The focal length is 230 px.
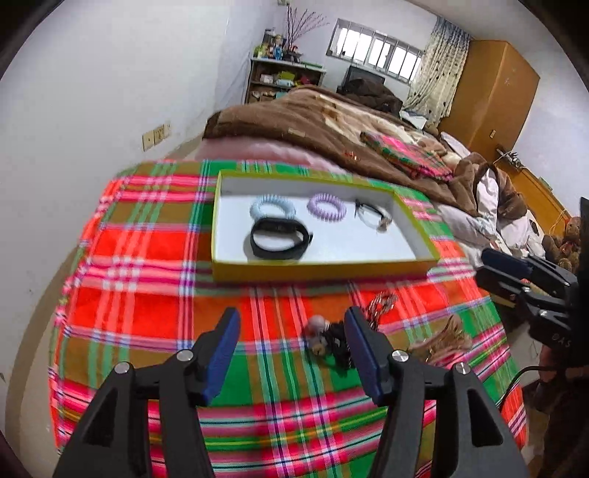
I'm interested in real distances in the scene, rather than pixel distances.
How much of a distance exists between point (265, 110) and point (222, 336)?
0.578 meters

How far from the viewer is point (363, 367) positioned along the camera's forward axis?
0.266ft

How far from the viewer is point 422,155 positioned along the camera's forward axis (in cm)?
81.4

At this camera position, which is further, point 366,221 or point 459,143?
point 459,143

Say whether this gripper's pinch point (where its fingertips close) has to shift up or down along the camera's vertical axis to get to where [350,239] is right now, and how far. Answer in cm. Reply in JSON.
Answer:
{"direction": "up", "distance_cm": 5.1}

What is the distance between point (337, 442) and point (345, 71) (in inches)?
111.98

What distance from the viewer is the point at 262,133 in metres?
0.455

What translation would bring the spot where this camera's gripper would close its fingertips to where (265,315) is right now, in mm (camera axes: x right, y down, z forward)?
(-22, 21, 63)

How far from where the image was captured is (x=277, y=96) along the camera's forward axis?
1.848 m

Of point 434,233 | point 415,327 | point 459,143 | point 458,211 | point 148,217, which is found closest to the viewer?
point 415,327

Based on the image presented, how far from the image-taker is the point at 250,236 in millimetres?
250

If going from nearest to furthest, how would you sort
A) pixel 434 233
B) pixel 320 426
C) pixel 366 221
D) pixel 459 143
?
pixel 320 426 < pixel 366 221 < pixel 434 233 < pixel 459 143

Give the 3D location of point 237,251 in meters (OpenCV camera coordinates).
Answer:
(-0.055, -0.001, 0.232)

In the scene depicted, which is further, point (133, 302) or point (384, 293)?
point (384, 293)

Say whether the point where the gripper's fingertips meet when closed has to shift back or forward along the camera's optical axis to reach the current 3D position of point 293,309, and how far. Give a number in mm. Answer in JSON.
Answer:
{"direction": "forward", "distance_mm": 73}

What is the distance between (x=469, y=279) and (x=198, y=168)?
47.7cm

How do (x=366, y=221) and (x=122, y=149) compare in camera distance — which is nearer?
(x=366, y=221)

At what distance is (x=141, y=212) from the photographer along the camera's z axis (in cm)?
23.6

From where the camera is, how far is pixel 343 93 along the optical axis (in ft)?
6.103

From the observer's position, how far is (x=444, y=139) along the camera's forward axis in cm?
146.4

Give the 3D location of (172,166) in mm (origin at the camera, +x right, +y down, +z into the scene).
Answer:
(-191, -138, 311)

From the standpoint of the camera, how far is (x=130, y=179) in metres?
0.270

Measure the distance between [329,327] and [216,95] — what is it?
1809mm

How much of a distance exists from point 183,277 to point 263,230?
0.105 metres

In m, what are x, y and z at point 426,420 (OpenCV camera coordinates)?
(0.130, 0.161, 0.141)

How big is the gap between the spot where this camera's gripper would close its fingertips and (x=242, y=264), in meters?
0.072

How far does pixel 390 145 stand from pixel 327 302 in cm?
79.8
